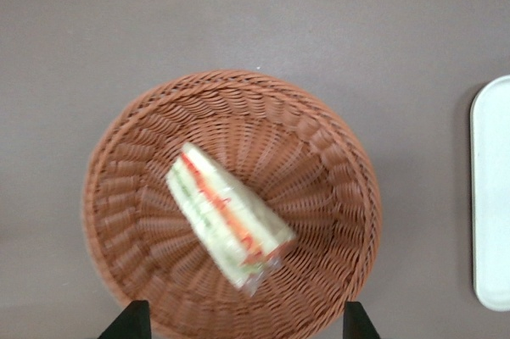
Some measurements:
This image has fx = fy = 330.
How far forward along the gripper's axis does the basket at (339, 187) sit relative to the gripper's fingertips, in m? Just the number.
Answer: 0.185
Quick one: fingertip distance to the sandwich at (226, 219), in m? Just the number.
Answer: 0.117
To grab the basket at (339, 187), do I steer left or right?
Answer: right
